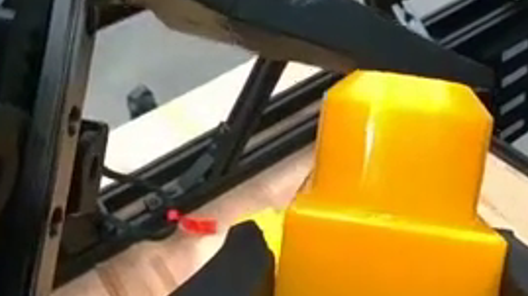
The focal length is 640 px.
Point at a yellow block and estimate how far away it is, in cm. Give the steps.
Location: (393, 253)
Opposite edges: (281, 260), (496, 295)
Apparent size = sqrt((496 - 281)**2 + (295 - 260)**2) = 218 px
Actual size ~ 3.0 cm
Depth = focal length * actual size / apparent size = 640 * 3.0 / 218 = 8.8 cm
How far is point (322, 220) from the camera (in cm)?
8.9
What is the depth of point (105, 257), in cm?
58.2
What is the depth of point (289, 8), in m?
0.114
